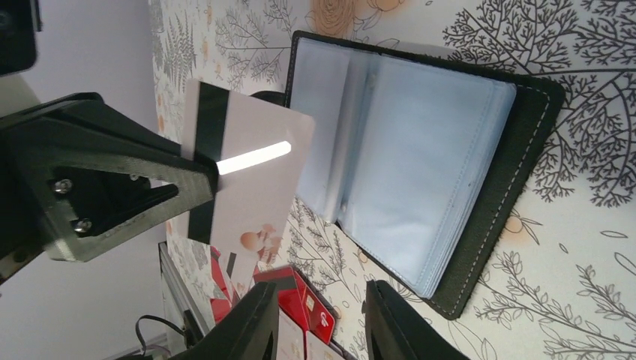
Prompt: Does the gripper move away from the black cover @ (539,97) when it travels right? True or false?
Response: false

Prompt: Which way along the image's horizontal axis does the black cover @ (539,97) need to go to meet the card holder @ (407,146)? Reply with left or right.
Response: left

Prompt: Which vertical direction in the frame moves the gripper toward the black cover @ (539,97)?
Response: up

